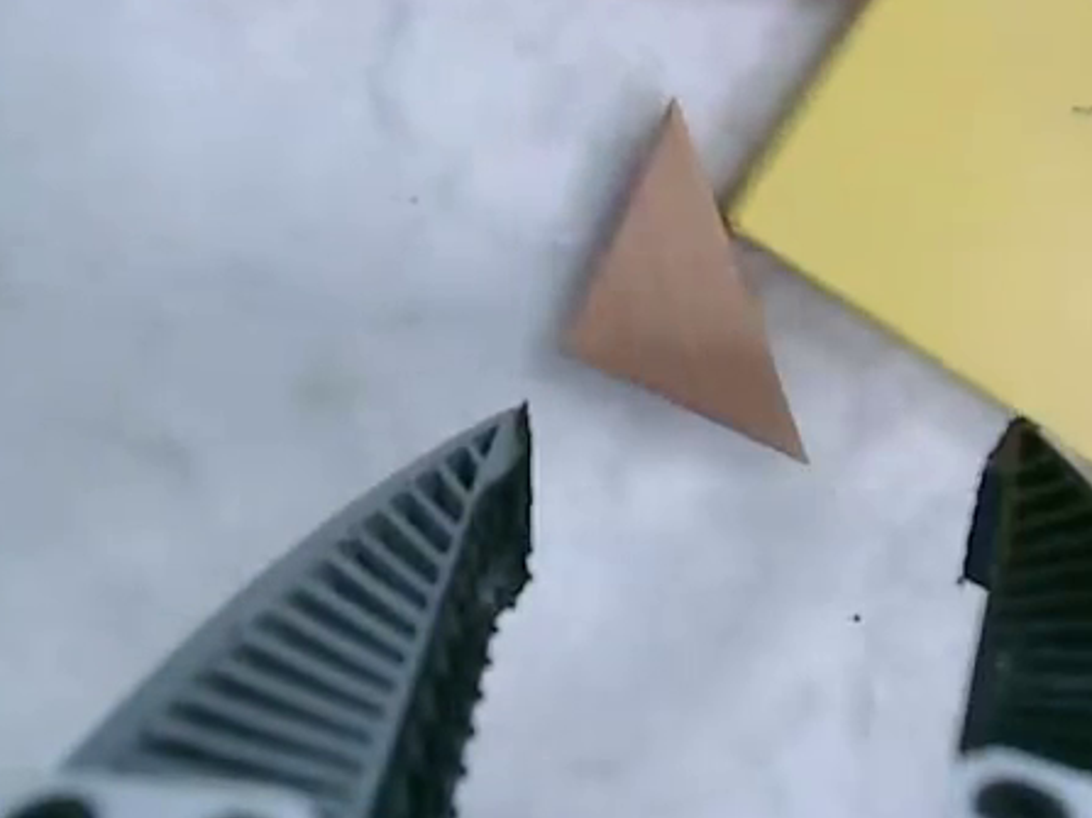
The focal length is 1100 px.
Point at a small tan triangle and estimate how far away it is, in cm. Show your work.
Position in the image: (670, 289)
Opposite edges: (562, 350), (743, 278)
Apparent size = √((743 - 562)² + (350 - 278)²) = 195 px
Real size ≈ 2.5 cm
Depth = focal length × real size / apparent size = 1100 × 2.5 / 195 = 14.1 cm
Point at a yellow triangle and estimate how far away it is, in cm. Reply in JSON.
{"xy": [980, 142], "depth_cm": 13.3}
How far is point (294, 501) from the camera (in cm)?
14.7
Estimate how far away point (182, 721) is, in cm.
8.2
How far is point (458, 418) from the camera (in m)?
0.15
